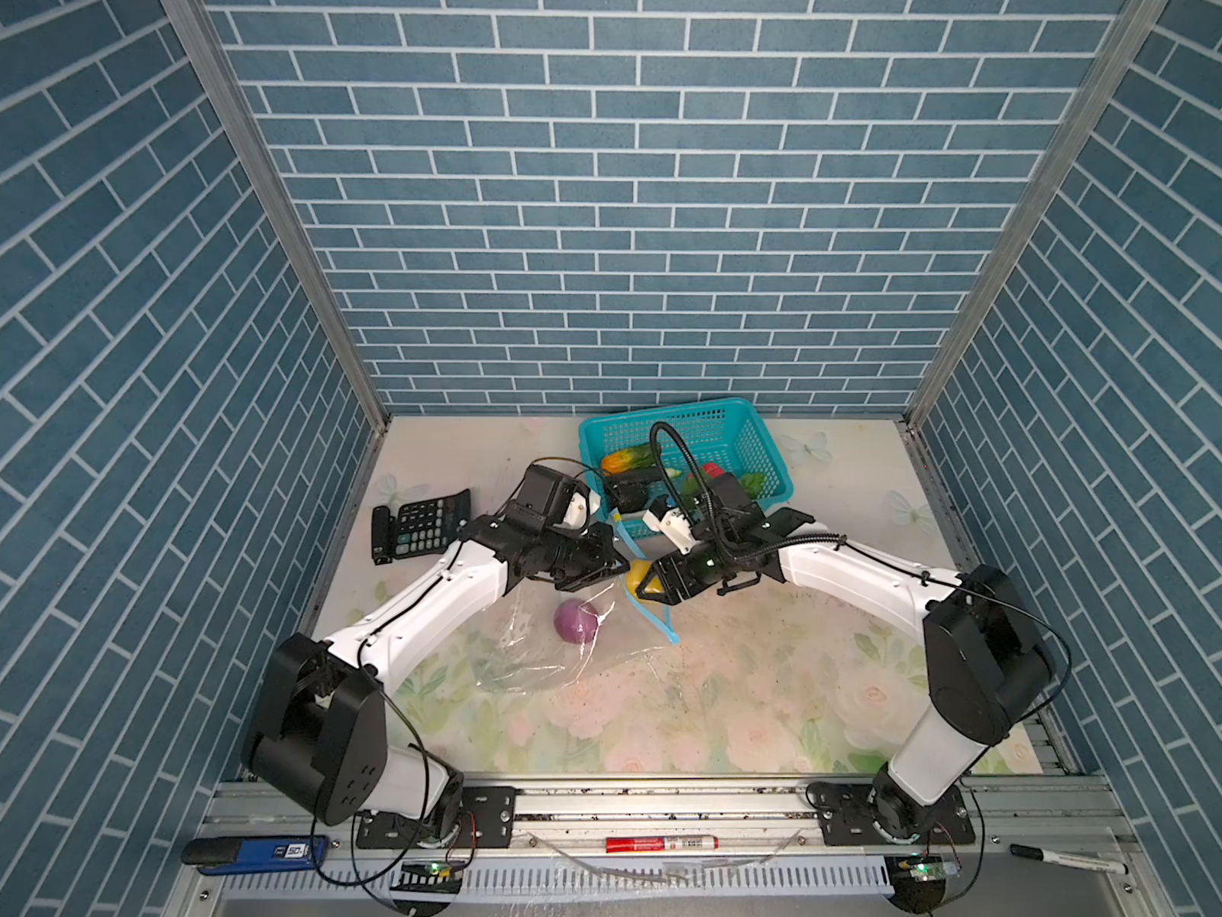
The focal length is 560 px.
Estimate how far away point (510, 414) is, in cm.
126.3
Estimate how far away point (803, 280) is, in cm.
101.1
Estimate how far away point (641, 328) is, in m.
1.090
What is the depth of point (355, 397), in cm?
118.5
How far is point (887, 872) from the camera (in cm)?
72.1
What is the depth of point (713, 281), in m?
1.012
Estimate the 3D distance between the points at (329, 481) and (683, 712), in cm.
77.3
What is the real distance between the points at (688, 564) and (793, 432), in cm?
56.0
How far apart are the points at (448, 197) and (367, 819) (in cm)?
91.4
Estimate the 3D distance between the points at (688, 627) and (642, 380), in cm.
52.8
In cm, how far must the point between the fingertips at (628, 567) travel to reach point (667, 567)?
7.5
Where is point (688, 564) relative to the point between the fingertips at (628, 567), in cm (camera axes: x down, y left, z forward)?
-1.2, -8.2, -4.7
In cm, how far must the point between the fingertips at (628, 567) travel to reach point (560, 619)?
14.8
